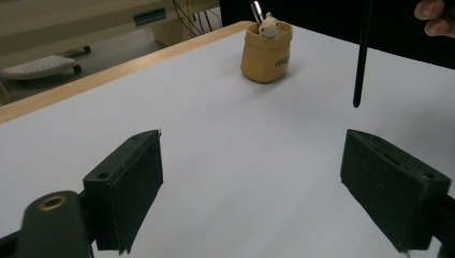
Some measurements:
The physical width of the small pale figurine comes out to 0.026 m.
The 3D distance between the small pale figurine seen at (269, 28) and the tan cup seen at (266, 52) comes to 0.038 m.
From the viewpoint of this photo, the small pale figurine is 0.326 m away.
